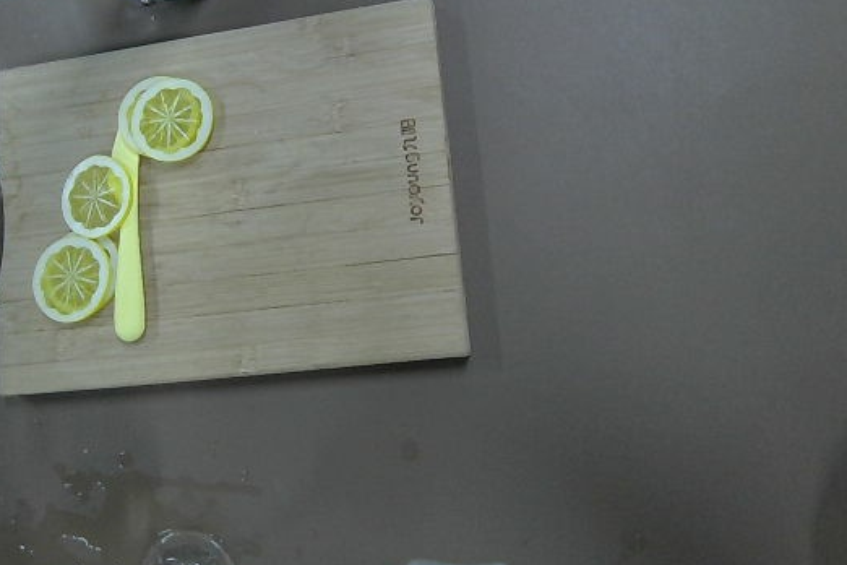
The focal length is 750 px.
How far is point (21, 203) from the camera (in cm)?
54.1
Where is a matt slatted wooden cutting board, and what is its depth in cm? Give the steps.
Location: (299, 242)
Opposite edges: (4, 216), (449, 176)
Span in the image = √((449 − 4)² + (216 − 176)²) = 447 px
Actual span ≈ 32.2 cm
Depth = focal length × actual span / span in the image = 750 × 32.2 / 447 = 54.0 cm
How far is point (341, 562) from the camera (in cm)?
47.3
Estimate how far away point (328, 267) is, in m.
0.49
